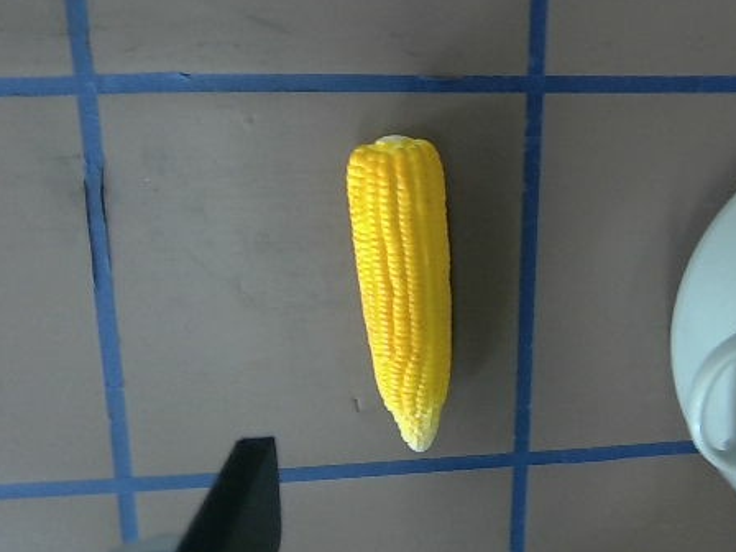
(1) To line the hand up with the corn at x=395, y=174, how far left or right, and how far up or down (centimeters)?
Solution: The move is 3.8 centimeters left and 3.5 centimeters up.
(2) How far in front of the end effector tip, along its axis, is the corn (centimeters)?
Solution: Looks like 23.5 centimeters.
